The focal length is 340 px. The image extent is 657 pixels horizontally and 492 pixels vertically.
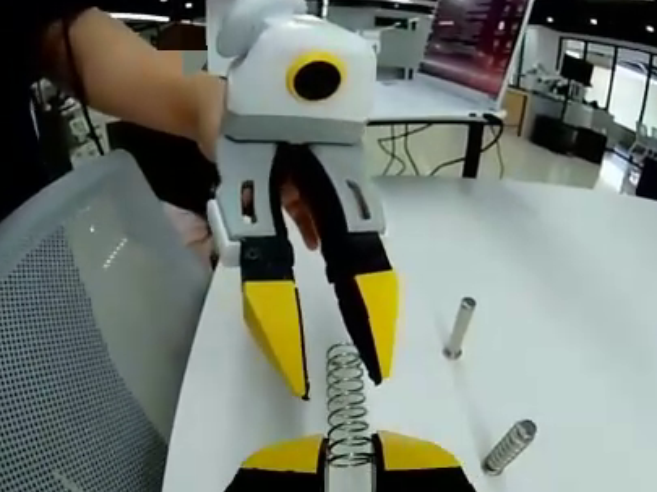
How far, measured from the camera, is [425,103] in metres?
0.504

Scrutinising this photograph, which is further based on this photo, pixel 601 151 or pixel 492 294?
pixel 601 151

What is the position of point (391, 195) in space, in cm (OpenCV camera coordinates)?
(10.2, -8.3, 54.9)

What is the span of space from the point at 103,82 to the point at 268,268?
10.93 inches

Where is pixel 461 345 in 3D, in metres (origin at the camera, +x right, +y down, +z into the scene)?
(0.109, 0.079, 0.259)

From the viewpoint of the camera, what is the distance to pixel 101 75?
0.249 meters

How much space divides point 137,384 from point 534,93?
5440 millimetres

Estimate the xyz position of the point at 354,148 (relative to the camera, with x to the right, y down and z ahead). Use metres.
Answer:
(0.014, -0.056, 0.192)

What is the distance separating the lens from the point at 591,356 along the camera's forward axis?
9.81 inches

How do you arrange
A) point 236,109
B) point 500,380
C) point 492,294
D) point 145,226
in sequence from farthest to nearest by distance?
point 492,294 > point 145,226 > point 500,380 > point 236,109

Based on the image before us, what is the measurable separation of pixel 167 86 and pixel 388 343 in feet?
0.868

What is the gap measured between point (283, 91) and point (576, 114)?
18.367 ft

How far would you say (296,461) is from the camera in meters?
0.082

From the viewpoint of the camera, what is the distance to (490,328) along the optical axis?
0.291 metres

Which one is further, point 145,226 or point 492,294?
point 492,294

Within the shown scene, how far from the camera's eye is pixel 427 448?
8.5cm

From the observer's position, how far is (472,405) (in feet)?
0.729

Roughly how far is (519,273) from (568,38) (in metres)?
6.564

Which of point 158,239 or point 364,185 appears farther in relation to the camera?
point 158,239

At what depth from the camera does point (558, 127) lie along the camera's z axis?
386.8cm

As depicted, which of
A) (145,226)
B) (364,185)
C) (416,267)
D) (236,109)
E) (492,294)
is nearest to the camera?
(236,109)

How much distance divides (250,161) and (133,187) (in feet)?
0.613

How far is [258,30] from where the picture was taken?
141 mm
